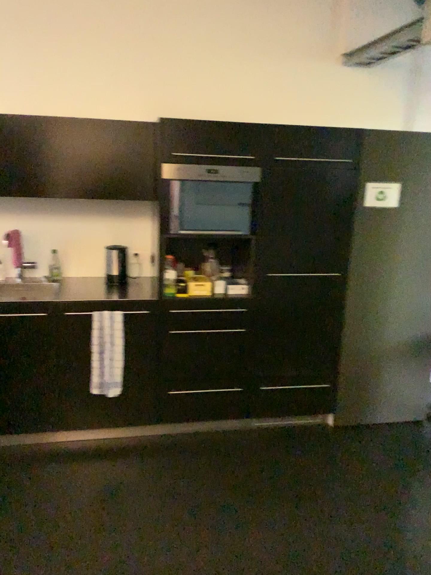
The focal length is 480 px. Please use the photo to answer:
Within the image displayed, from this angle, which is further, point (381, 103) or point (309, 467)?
point (381, 103)

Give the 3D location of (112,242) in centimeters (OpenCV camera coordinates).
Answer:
(-69, -26, 320)

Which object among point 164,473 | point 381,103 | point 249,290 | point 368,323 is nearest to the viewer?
point 164,473

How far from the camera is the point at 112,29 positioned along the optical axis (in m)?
2.89

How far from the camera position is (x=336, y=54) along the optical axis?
10.5ft

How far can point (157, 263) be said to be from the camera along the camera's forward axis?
107 inches

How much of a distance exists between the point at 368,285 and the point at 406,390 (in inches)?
32.6

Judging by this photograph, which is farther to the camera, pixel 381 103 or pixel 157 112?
pixel 381 103

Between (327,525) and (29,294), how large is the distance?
6.51 feet

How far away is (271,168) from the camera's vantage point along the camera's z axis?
2.69 metres

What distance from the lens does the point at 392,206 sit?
2.88 metres

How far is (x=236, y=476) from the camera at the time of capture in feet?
8.49

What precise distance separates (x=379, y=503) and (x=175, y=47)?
2873 millimetres

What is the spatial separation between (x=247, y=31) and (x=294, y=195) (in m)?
1.18

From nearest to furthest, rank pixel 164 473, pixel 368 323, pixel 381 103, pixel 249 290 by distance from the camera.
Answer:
pixel 164 473, pixel 249 290, pixel 368 323, pixel 381 103

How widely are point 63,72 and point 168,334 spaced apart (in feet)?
5.63

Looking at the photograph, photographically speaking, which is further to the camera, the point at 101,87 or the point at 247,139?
the point at 101,87

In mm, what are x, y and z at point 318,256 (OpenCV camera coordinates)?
(628, -151, 2869)

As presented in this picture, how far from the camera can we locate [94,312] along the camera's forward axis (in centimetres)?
265

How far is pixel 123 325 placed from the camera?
2715 millimetres

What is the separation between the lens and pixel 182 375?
2861 millimetres

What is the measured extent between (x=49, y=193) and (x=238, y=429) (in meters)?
1.83

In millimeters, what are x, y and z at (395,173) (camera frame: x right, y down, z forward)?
(1071, -642, 2824)
